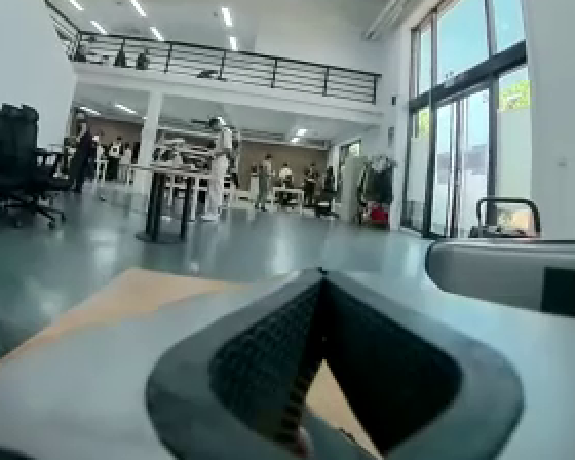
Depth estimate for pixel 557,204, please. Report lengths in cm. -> 245.0 cm
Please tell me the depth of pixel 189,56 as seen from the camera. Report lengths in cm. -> 639.8 cm
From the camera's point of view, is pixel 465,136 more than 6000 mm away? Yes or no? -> no
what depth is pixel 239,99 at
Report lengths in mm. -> 6510 mm
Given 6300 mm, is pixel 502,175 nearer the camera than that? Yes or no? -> yes
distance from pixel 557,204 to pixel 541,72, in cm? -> 145.6 cm
